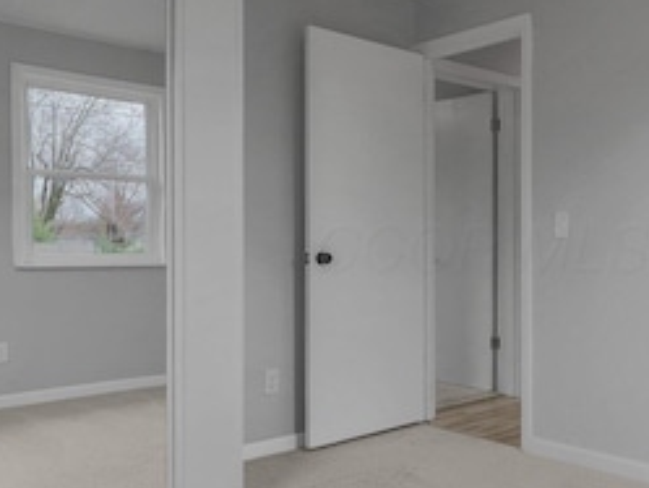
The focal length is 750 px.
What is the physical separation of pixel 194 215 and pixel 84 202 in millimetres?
351

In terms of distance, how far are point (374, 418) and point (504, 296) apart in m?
1.45

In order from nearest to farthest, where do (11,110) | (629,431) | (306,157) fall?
(11,110) < (629,431) < (306,157)

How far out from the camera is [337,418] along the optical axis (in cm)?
394

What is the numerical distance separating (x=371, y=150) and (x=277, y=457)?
5.36ft

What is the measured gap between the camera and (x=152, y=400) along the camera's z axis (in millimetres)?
2809

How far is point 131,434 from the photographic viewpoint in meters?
2.81

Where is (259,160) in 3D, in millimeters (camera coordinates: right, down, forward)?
(-291, -414, 3870)

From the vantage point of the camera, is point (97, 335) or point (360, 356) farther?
point (360, 356)

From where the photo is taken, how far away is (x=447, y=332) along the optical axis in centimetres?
537

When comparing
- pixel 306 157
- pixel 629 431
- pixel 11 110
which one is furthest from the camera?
pixel 306 157

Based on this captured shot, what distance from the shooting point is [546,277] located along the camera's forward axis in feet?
11.6

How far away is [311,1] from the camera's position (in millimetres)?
4040

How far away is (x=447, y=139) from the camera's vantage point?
17.4ft

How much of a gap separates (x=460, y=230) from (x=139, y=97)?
117 inches

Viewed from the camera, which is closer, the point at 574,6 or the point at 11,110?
the point at 11,110

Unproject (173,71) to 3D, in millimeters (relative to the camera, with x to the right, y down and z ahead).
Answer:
(-504, -607, 2824)

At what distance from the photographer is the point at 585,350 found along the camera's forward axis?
132 inches

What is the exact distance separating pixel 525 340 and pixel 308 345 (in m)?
1.08

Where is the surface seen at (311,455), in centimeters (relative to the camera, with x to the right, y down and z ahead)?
(-4, 104, 378)

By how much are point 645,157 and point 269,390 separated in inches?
84.0

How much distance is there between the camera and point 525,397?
3631 millimetres

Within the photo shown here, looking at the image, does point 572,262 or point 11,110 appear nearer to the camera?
point 11,110
